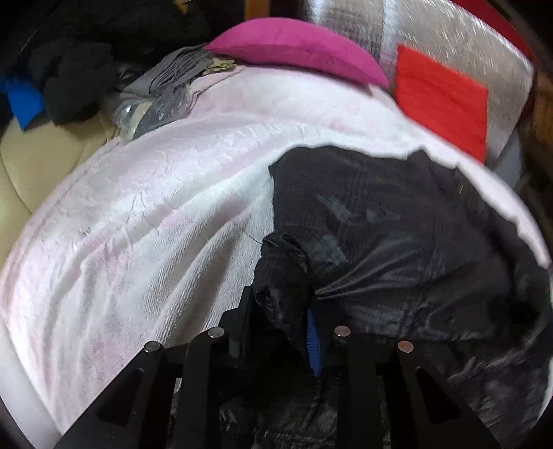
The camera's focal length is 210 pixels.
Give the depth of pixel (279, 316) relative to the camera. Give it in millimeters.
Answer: Around 106mm
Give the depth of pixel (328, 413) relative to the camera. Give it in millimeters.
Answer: Around 89mm
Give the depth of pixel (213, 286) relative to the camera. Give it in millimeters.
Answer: Around 150mm
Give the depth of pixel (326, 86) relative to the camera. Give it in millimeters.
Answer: Around 348mm
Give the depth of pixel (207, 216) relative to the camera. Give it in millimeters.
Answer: Around 183mm
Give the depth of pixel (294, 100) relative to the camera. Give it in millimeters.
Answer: Around 361mm
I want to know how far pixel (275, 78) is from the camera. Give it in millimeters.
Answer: Around 359mm
